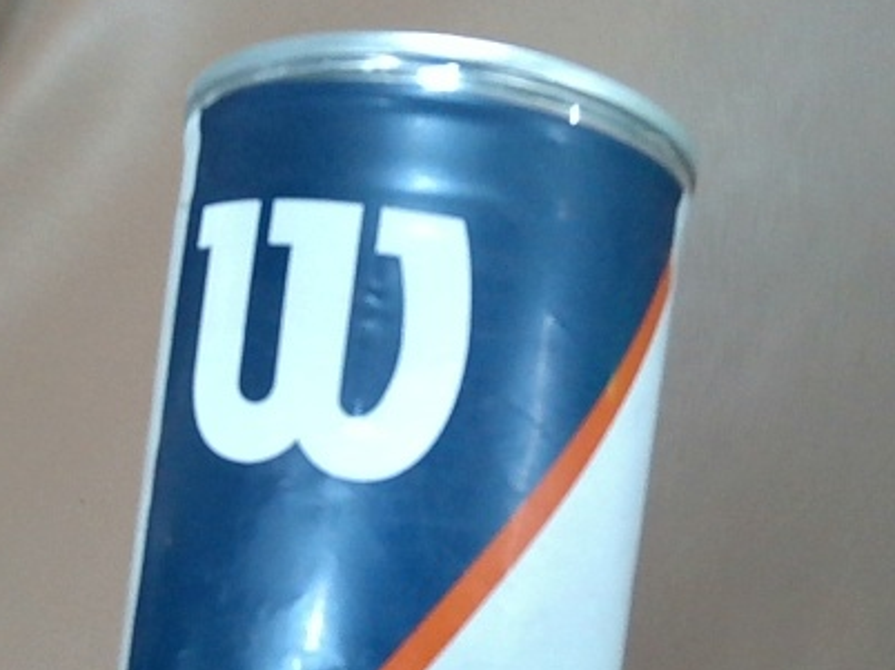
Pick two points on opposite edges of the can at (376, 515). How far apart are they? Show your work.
Physical span ~ 6.2 cm
Edge pixels: (145, 485), (638, 549)
Span in the image = sqrt((638 - 145)**2 + (549 - 485)**2) = 497 px
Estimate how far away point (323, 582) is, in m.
0.09
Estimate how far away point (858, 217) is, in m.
0.31
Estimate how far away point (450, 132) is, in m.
0.09
